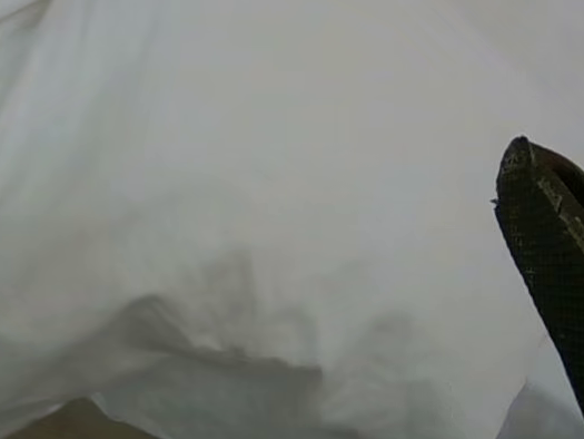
<question>What's the range from the camera to the surface at (236, 332)? Answer in a sentence.</question>
<answer>The estimated depth of the surface at (236, 332) from the camera is 32.0 cm.</answer>
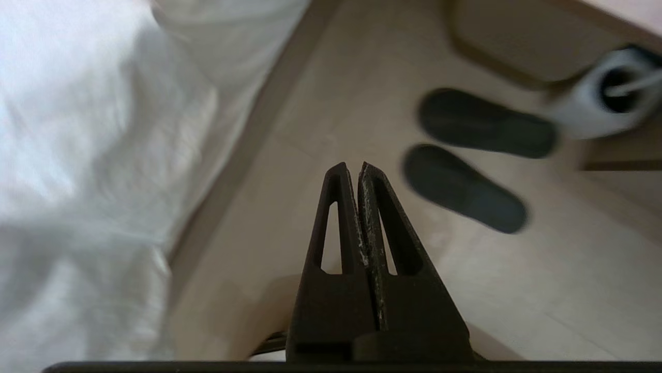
<question>What's the range from the camera to the surface at (307, 223)? Answer in a sentence.</question>
<answer>The estimated depth of the surface at (307, 223) from the camera is 81.4 cm.</answer>
